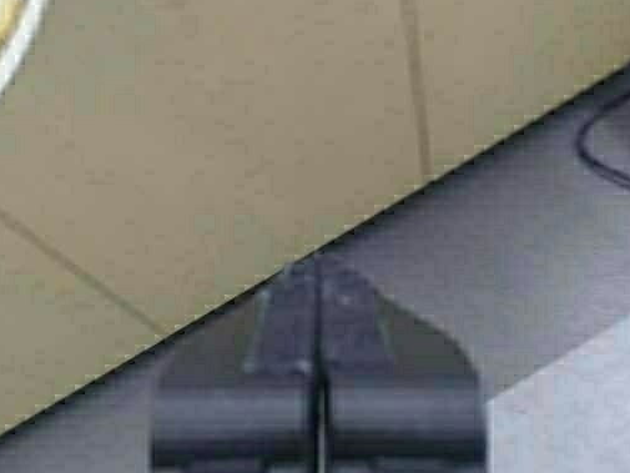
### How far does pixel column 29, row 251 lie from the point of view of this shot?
33.6 inches or so.

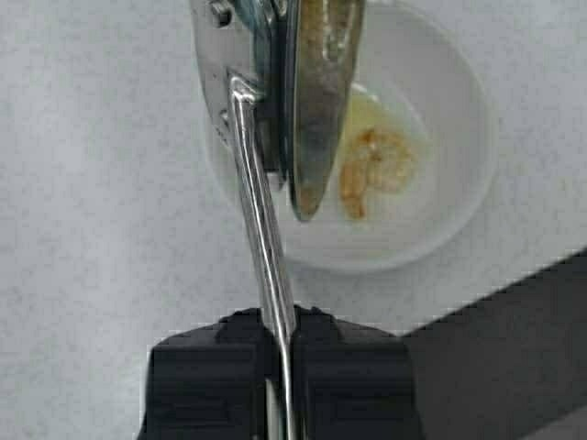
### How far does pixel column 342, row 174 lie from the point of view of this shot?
14.2 inches or so.

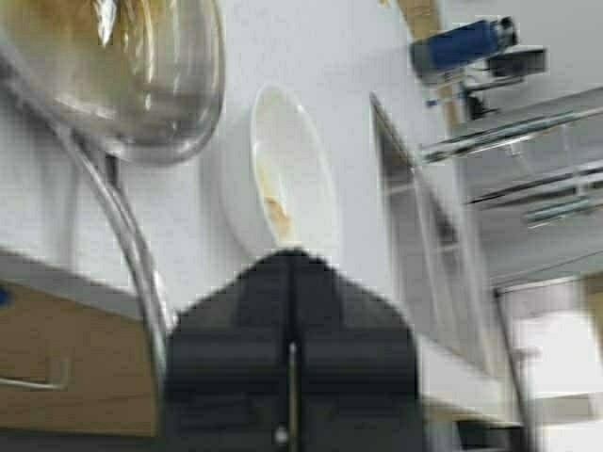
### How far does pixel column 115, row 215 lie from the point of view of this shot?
10.9 inches or so.

